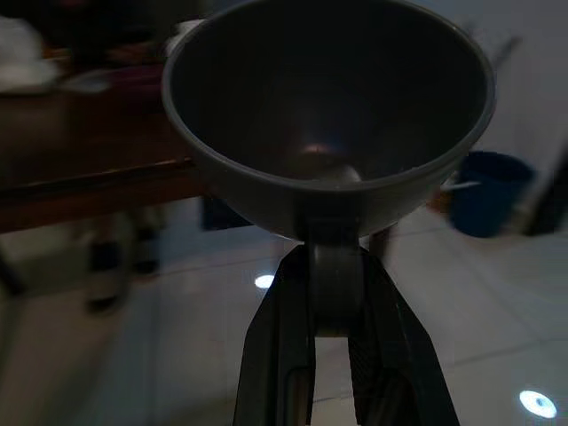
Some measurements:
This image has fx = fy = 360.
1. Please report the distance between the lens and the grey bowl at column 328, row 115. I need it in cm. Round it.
roughly 16 cm
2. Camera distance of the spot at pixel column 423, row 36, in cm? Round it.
roughly 11 cm
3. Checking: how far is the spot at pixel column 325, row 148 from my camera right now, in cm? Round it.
roughly 16 cm
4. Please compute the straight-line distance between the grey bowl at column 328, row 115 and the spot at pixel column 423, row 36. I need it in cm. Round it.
roughly 5 cm
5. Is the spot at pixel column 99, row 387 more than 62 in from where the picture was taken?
no
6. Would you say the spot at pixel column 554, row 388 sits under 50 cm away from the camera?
no
